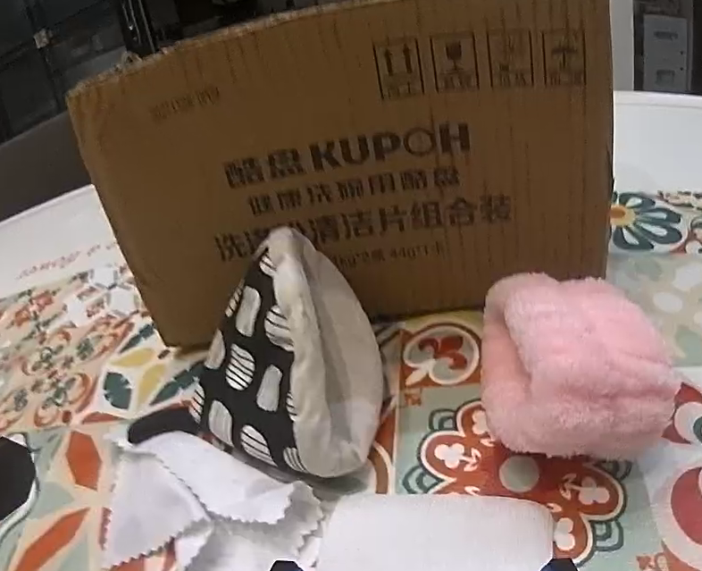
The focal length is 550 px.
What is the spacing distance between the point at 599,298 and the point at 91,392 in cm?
26.7

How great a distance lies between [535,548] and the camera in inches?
6.04

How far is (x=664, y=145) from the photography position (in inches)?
17.27

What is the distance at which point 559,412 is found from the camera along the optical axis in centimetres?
14.5

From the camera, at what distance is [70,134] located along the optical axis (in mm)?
760

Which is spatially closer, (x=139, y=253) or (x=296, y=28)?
(x=296, y=28)

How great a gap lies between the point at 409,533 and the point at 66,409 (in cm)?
21.9

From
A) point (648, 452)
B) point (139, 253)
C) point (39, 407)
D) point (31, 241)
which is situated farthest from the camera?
point (31, 241)

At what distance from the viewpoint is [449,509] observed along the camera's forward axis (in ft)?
0.569

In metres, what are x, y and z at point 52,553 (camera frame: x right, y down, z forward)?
(-0.138, 0.107, 0.198)

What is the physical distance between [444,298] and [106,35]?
3353 millimetres

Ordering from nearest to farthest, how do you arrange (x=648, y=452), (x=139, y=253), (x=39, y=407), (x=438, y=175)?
(x=648, y=452)
(x=438, y=175)
(x=139, y=253)
(x=39, y=407)

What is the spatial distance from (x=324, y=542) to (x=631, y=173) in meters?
0.361

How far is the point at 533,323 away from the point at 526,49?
0.362ft

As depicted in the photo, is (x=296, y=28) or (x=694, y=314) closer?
(x=296, y=28)

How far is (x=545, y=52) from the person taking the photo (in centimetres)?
19.5

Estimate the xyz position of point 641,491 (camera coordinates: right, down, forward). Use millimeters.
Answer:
(102, 68, 163)

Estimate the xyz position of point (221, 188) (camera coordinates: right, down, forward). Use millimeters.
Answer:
(-57, -44, 239)

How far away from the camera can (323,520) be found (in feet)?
0.602

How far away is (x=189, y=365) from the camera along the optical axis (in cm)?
28.6

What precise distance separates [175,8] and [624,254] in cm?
394.0

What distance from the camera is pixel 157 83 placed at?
21.3 cm

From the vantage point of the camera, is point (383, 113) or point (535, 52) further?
point (383, 113)
